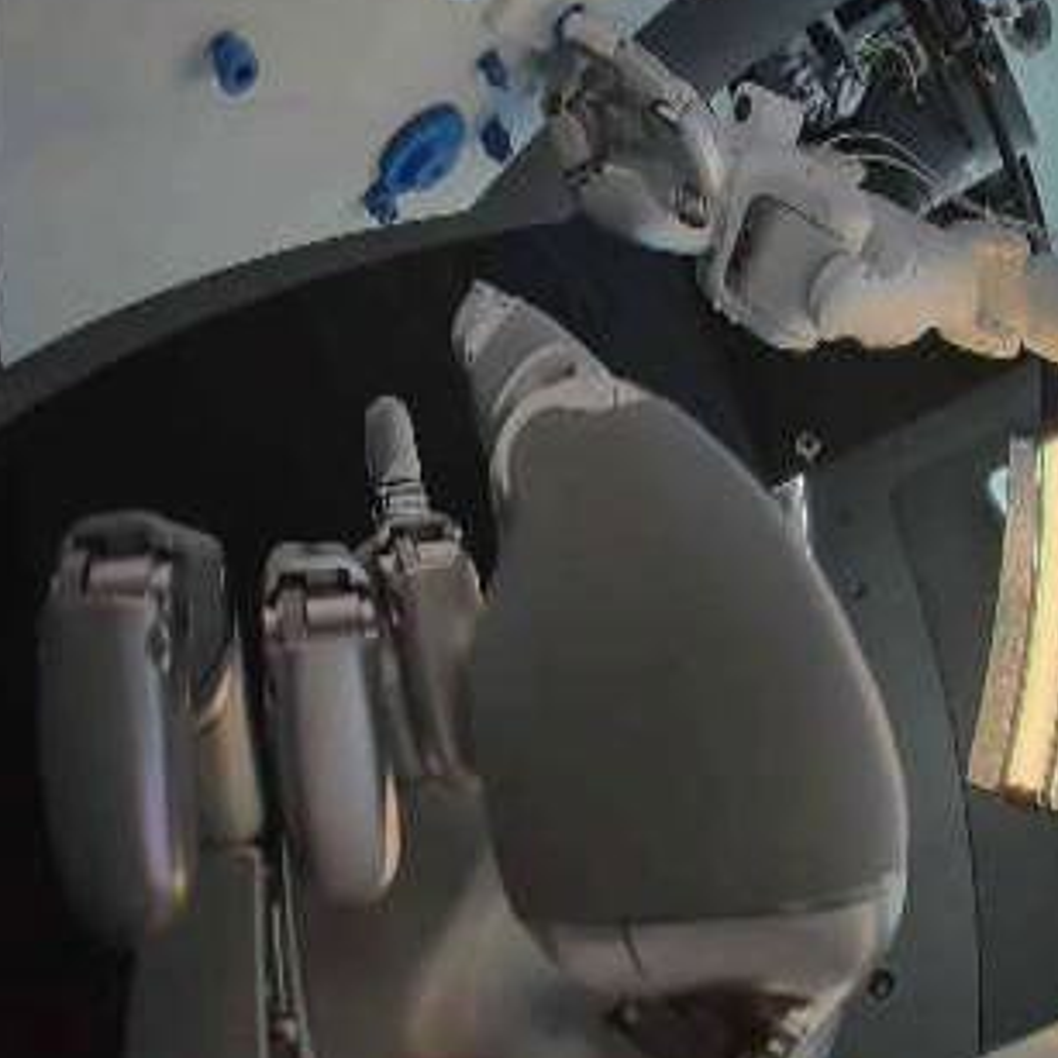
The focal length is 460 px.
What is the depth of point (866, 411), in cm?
205.9
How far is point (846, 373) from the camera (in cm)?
209.8
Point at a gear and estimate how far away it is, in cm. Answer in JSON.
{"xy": [418, 149], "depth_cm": 25.2}
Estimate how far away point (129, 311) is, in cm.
19.0
